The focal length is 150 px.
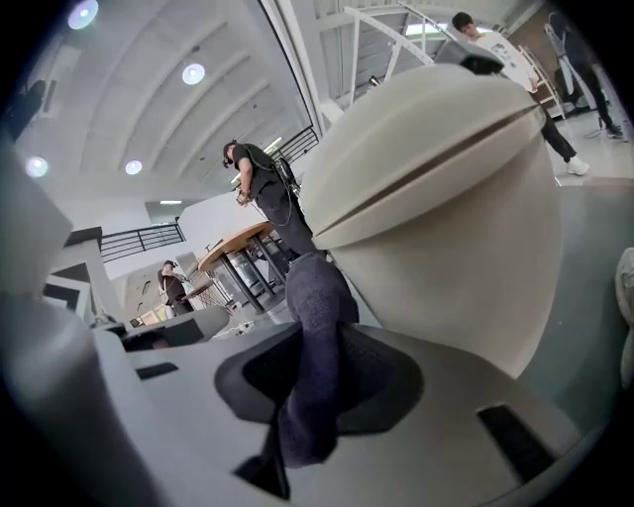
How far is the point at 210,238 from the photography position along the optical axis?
3.899 metres

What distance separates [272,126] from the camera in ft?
18.183

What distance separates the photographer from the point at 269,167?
48.35 inches

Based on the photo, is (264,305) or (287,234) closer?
(287,234)

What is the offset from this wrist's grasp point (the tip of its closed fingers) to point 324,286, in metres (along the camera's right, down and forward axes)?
(0.011, -0.024, 0.003)

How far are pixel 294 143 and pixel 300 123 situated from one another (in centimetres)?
234.2

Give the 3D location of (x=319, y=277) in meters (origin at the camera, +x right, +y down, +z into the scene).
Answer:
(0.001, 0.023, 0.114)

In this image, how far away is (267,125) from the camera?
17.534ft

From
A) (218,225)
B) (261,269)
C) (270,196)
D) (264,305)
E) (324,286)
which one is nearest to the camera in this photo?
(324,286)

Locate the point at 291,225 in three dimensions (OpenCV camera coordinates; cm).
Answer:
(-22.6, -19.5, 124.6)

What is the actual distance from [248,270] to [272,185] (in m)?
1.692

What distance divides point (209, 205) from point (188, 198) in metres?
2.660

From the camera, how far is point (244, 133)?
5.030 meters

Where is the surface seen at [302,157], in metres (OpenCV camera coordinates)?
(-0.535, -3.068, 4.604)

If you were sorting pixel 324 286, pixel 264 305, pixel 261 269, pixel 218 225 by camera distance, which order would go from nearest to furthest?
pixel 324 286 < pixel 264 305 < pixel 261 269 < pixel 218 225

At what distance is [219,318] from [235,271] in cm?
148.3

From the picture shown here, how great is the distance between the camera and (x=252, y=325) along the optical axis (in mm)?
1158

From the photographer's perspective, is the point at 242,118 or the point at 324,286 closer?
the point at 324,286

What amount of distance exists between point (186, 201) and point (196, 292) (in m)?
5.080

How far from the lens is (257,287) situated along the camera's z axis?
236.0cm

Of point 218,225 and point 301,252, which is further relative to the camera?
point 218,225

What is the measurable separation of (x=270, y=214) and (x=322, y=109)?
107.29 inches

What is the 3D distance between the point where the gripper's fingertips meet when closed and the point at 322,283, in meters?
0.028

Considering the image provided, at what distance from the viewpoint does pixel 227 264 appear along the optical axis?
1365 mm

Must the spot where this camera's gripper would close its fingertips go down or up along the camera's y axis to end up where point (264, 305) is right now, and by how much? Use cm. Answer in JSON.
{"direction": "down", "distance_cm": 61.0}

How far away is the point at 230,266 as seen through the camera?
1.381m
